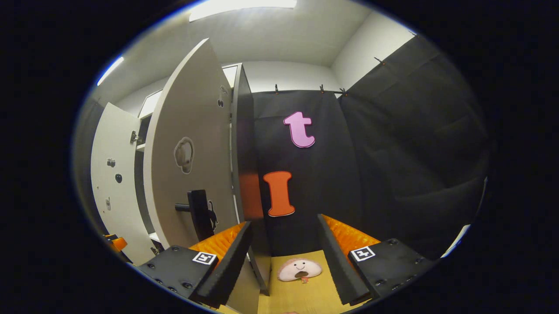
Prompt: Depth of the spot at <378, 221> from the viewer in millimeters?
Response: 619

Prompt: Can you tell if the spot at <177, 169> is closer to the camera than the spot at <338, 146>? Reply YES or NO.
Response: YES

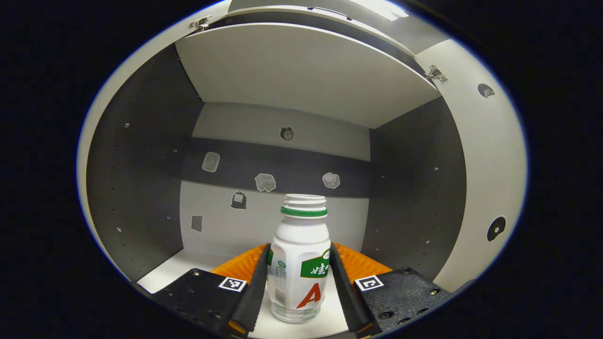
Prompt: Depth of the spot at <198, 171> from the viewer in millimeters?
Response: 281

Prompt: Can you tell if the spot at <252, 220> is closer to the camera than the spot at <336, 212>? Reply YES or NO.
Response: YES

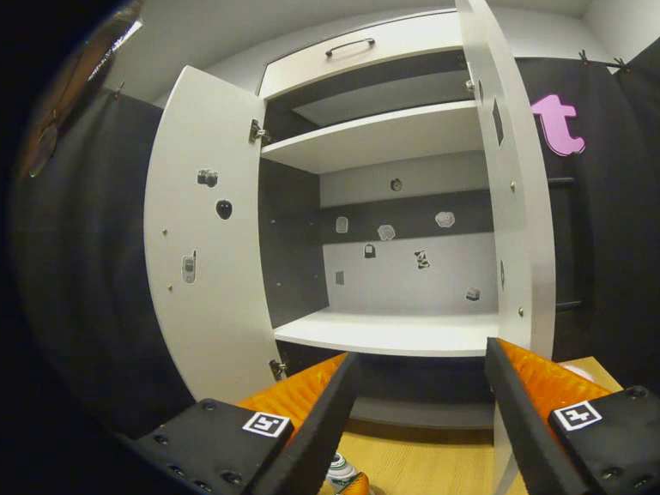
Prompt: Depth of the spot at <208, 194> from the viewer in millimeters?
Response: 471

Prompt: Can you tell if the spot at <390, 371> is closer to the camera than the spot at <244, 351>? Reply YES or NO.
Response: NO

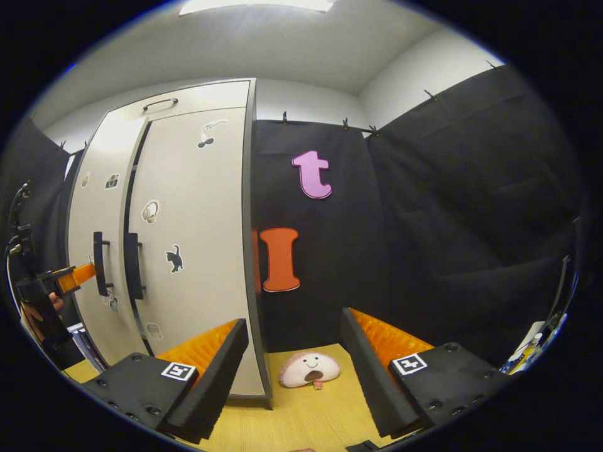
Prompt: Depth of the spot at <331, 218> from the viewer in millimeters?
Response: 957

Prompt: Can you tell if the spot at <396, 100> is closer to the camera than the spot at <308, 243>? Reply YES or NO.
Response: NO

